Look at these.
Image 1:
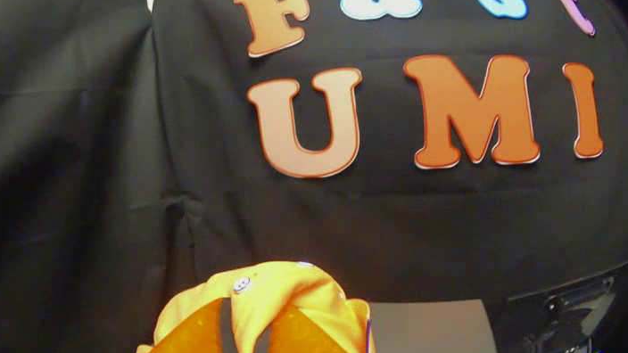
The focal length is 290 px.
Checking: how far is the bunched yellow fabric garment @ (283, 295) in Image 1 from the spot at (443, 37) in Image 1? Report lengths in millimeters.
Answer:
809
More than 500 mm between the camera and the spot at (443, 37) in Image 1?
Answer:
Yes.
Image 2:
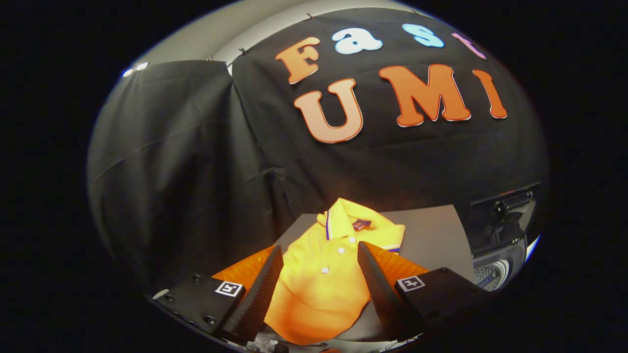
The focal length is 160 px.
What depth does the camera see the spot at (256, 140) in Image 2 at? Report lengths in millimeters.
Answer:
795
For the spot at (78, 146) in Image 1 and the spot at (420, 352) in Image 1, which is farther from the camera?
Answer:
spot at (78, 146) in Image 1
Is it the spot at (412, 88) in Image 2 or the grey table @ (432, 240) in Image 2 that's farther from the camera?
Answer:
spot at (412, 88) in Image 2
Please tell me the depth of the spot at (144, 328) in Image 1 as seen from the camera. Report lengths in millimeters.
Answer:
626
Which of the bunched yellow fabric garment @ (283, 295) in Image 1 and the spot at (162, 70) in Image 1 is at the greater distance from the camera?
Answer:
spot at (162, 70) in Image 1
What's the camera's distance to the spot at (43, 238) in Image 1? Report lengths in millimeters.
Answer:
404
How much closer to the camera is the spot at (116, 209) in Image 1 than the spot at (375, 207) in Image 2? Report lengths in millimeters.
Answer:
183
